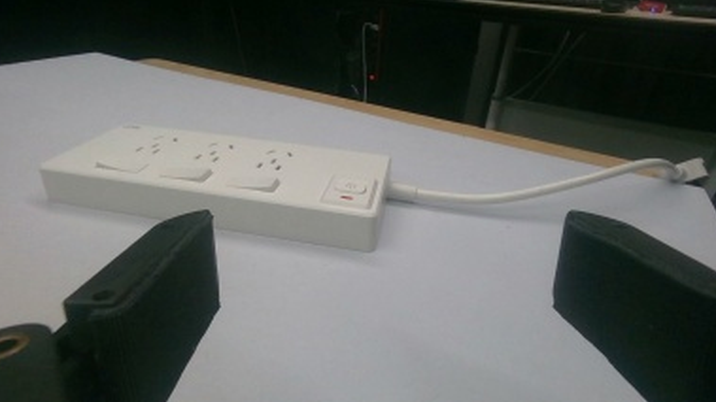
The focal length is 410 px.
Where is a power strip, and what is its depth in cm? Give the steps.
Position in the image: (282, 189)
Endpoints: (48, 161), (382, 204)
Apparent span = sqrt((382 - 48)^2 + (204 - 161)^2) = 337 px
True span ≈ 21.8 cm
Depth = focal length * true span / apparent span = 410 * 21.8 / 337 = 26.5 cm
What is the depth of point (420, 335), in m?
0.19
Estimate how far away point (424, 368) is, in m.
0.17
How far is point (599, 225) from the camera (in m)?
0.09
